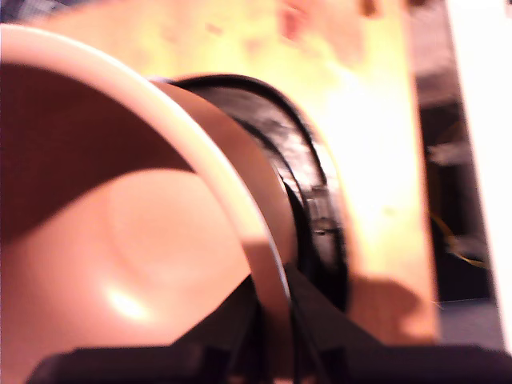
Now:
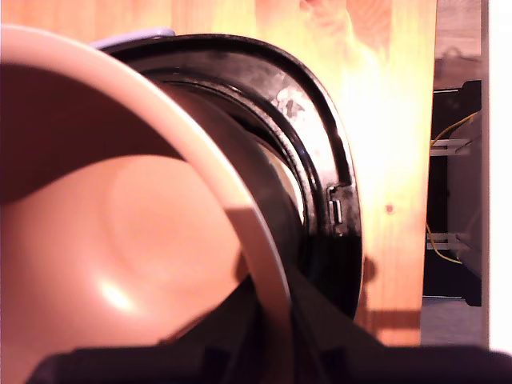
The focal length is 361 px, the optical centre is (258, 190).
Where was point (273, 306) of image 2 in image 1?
moved
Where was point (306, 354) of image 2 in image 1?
on the gripper
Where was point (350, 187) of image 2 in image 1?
[333, 186]
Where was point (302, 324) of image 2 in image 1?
on the gripper
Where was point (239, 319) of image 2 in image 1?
on the gripper
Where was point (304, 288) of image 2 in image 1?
on the gripper
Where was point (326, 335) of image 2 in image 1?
on the gripper
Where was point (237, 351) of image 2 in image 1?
on the gripper
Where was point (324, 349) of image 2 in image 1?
on the gripper
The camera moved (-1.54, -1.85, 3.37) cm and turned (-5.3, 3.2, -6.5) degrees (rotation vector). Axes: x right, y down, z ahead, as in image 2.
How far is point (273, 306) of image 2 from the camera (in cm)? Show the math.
In image 1: it moved, so can't triangulate
Depth ≈ 10.1 cm
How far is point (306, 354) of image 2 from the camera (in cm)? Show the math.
In image 1: it moves with the camera, so can't triangulate
Depth ≈ 8.7 cm
